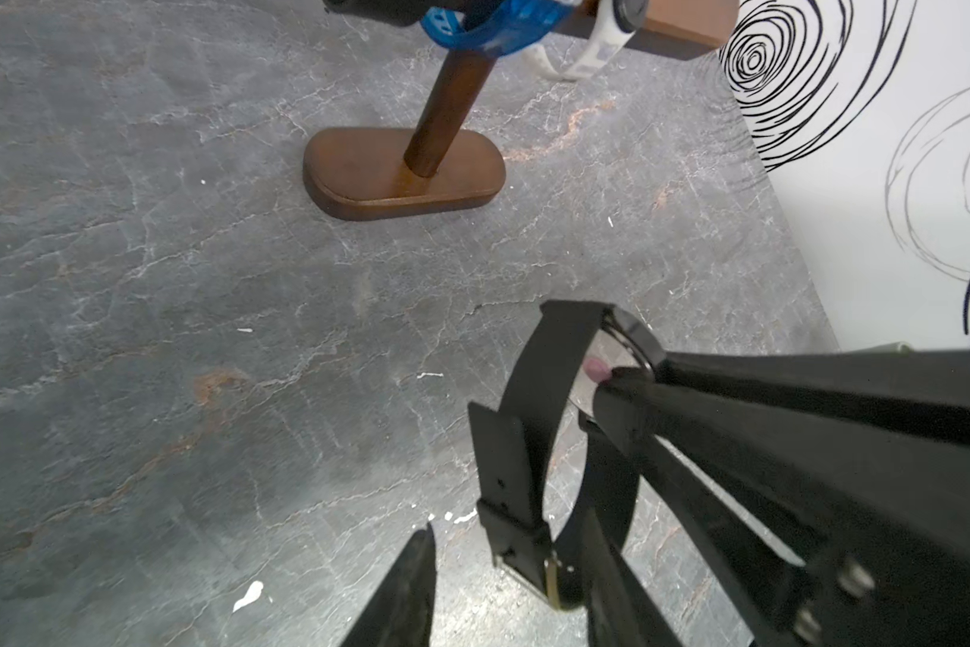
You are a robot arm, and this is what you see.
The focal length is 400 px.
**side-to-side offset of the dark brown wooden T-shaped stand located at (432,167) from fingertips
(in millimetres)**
left by 43 millimetres

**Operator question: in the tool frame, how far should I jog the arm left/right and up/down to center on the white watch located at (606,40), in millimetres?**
right by 36 millimetres, up by 107 millimetres

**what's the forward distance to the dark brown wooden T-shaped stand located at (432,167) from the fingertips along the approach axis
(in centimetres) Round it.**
18 centimetres

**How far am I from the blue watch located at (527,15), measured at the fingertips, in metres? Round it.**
0.14 metres

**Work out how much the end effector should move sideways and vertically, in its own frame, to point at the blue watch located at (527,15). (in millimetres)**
right by 7 millimetres, up by 111 millimetres

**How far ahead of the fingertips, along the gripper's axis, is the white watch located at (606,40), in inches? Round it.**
4 inches

